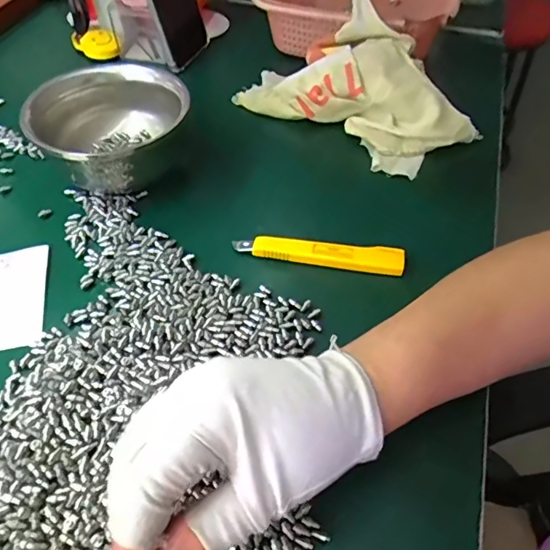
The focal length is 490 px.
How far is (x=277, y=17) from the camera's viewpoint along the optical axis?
21.00 inches

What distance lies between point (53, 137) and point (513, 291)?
0.353 m

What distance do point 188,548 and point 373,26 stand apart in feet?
1.494

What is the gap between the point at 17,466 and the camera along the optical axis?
26.3 cm

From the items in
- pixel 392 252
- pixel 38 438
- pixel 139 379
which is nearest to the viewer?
pixel 38 438

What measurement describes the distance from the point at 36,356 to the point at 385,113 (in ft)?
1.153

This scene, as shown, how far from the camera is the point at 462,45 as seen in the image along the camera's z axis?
24.90 inches

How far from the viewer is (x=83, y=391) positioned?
0.295 meters

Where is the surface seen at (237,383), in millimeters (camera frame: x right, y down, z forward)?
(-15, 44, 198)

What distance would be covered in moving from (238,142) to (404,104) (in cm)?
18.6

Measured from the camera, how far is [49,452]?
27.1 cm

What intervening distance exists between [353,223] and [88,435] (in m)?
0.365

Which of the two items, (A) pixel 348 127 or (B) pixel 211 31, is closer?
(A) pixel 348 127

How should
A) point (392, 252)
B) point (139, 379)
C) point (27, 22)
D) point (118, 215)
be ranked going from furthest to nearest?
point (27, 22)
point (118, 215)
point (392, 252)
point (139, 379)

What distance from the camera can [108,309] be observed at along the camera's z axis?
1.132 feet

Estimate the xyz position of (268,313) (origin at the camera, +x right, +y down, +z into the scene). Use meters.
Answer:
(-0.005, 0.027, 0.338)

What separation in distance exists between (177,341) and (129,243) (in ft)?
0.336

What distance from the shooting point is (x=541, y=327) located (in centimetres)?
29.9

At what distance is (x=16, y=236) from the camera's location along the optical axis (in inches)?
15.54

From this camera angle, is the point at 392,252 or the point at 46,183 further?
the point at 46,183

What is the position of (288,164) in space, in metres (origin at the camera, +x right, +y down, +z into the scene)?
(0.015, -0.118, 0.529)

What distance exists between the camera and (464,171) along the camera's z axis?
481mm

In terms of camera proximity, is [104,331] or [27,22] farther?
[27,22]
